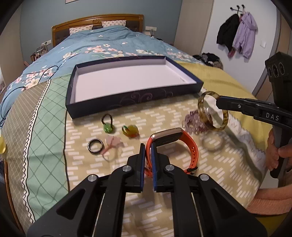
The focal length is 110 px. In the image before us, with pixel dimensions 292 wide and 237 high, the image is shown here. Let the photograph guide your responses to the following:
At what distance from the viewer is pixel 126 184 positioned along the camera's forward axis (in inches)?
2.40

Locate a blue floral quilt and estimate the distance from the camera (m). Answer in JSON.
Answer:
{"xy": [102, 43], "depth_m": 0.741}

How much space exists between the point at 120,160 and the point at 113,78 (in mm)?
205

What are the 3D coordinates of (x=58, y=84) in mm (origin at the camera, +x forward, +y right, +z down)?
(228, -242, -89)

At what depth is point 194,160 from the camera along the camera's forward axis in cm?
12.0

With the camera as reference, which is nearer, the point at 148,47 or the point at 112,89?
the point at 112,89

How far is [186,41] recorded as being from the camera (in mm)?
1862

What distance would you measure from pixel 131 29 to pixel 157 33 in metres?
0.662

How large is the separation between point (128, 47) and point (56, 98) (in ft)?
2.872

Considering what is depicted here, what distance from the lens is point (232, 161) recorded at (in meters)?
0.143

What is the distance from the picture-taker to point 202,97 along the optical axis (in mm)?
144

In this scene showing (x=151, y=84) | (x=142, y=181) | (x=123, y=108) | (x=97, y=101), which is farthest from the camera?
(x=151, y=84)

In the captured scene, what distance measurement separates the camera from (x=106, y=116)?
0.179 meters

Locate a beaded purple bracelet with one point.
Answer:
(191,122)

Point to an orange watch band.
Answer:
(190, 143)

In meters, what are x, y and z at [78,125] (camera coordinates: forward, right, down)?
(0.158, -0.111, 0.013)

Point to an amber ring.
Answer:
(131, 130)

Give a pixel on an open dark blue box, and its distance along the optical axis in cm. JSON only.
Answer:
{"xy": [131, 98], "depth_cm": 19.9}

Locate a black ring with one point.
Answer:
(94, 144)

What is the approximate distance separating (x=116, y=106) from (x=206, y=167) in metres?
0.180

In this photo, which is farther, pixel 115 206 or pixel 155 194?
pixel 155 194

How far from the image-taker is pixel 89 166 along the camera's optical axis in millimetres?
119

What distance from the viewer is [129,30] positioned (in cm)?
146.0
